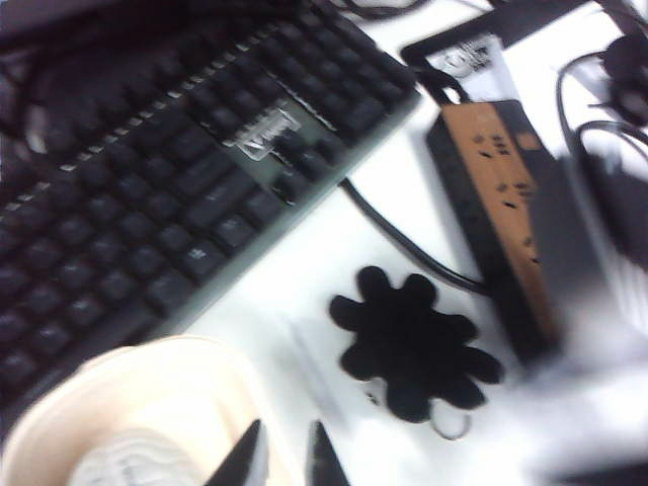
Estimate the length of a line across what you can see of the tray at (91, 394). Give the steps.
Physical size ~ 10.8 cm
Edge pixels: (26, 411), (271, 411)
Apparent size = 271 - 26 = 245 px
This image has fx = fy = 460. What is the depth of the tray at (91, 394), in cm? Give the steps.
Distance = focal length * physical size / apparent size = 460 * 10.8 / 245 = 20.3 cm
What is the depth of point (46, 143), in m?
0.260
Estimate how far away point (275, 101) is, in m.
0.309
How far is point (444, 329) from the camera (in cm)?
24.8
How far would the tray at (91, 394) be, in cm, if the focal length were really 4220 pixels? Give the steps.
Distance = focal length * physical size / apparent size = 4220 * 10.8 / 245 = 186.0 cm
